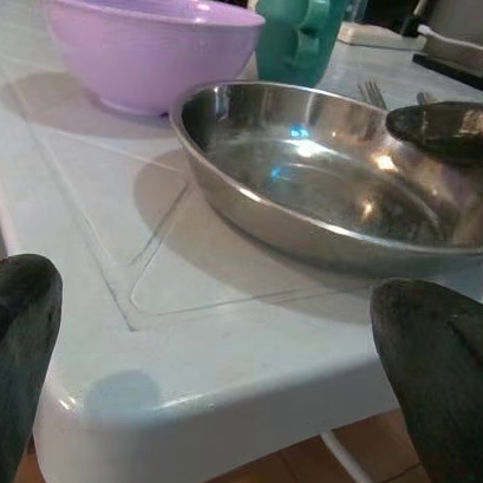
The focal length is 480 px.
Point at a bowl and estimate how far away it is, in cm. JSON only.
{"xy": [137, 45], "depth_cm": 26.2}
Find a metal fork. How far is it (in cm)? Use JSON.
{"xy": [371, 92], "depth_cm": 35.5}
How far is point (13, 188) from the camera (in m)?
0.215
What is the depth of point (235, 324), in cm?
15.7
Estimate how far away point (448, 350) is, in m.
0.075
